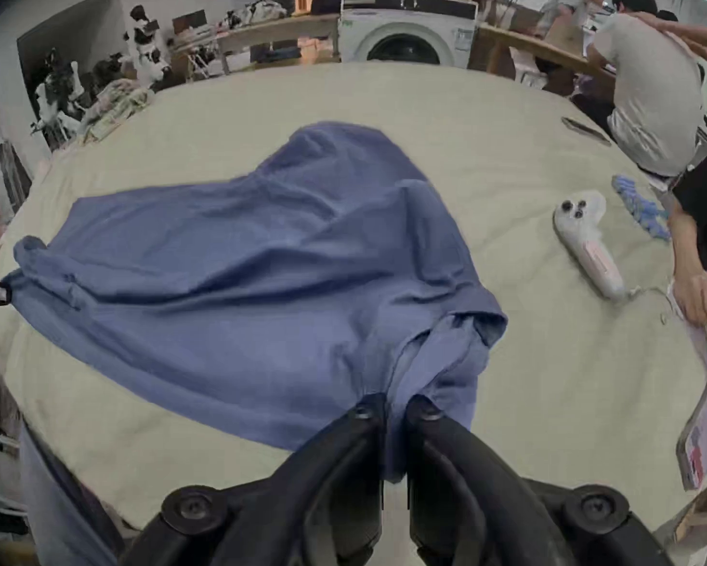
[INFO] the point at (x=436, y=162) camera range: 12.6 inches
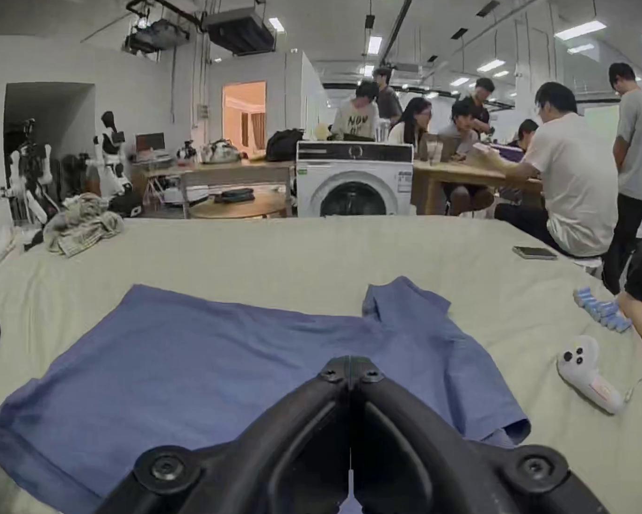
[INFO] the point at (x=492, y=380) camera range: 9.3 inches
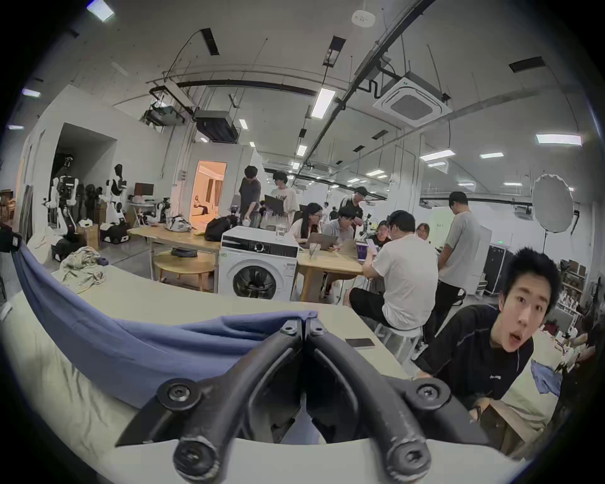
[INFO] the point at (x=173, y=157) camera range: 172.4 inches
